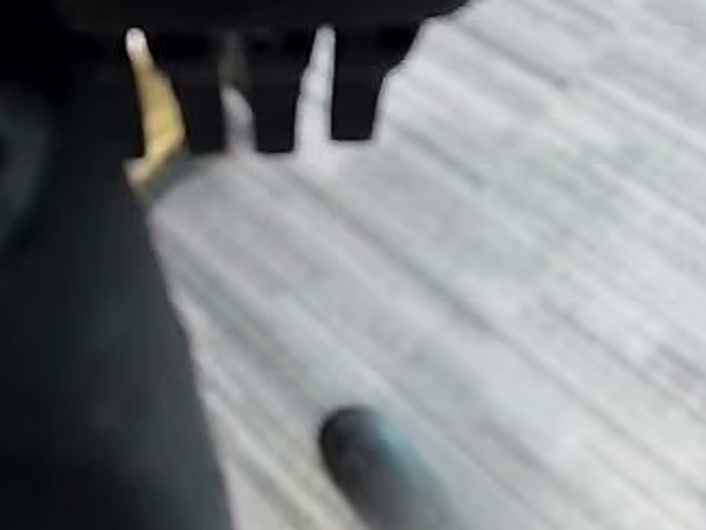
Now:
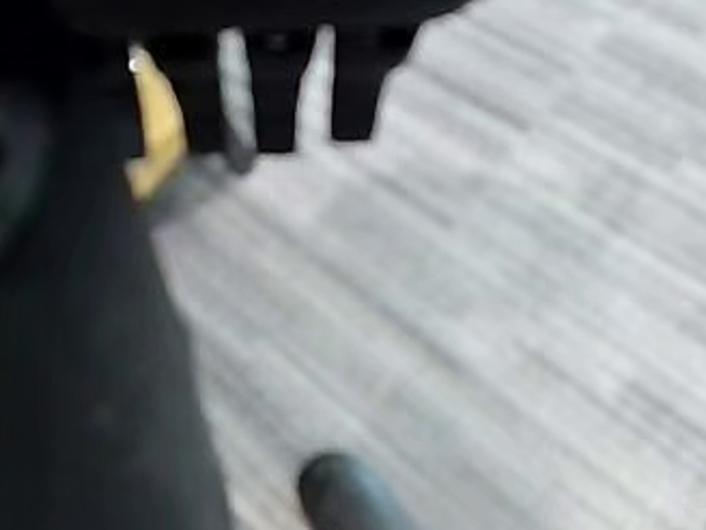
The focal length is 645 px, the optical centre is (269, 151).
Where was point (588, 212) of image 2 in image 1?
[626, 173]
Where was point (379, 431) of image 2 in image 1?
[403, 386]
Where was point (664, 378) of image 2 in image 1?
[695, 341]
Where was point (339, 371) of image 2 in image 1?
[363, 326]
